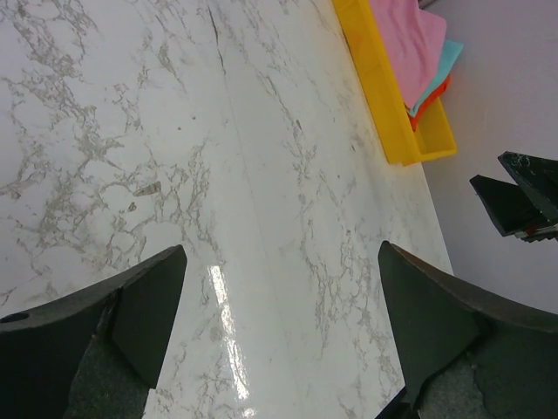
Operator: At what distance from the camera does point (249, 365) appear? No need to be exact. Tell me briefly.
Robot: From the lens, point (249, 365) is about 307 mm away.
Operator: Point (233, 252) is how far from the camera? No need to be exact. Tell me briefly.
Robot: The distance between the lens and point (233, 252) is 326 mm.
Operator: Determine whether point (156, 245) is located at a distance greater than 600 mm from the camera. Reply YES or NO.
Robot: NO
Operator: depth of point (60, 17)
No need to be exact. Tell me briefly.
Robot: Point (60, 17) sits 265 mm from the camera.
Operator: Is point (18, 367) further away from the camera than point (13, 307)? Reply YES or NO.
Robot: NO
